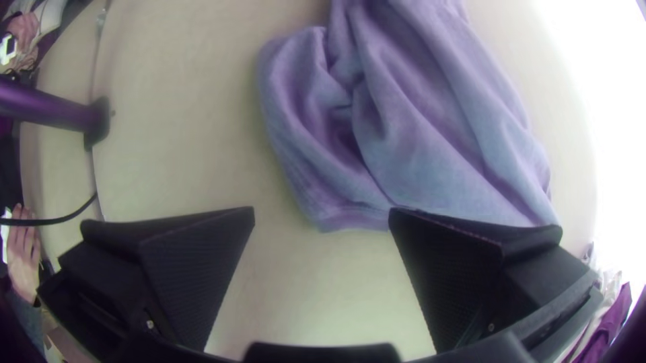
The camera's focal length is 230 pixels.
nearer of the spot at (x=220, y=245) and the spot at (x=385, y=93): the spot at (x=220, y=245)
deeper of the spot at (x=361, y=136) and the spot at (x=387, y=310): the spot at (x=387, y=310)
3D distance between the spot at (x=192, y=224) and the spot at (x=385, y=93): 11.7 cm
